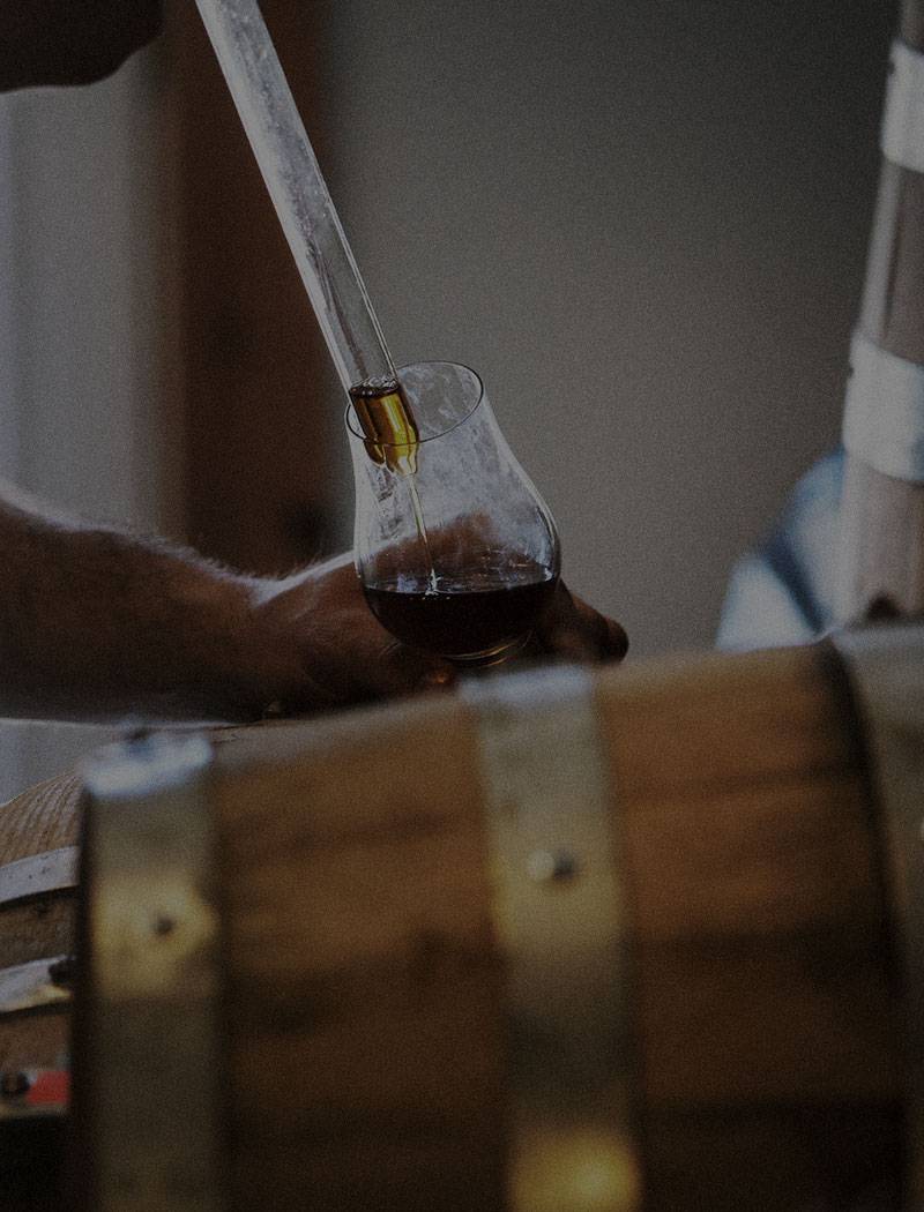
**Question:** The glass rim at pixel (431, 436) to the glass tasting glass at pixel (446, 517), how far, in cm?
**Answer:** Approximately 3.4 cm.

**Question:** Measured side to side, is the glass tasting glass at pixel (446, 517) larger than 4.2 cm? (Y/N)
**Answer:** Y

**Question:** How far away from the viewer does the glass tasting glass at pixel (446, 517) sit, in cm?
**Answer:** 76.7 cm from the camera.

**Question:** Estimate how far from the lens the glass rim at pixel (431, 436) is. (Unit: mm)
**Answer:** The depth is 787 mm.

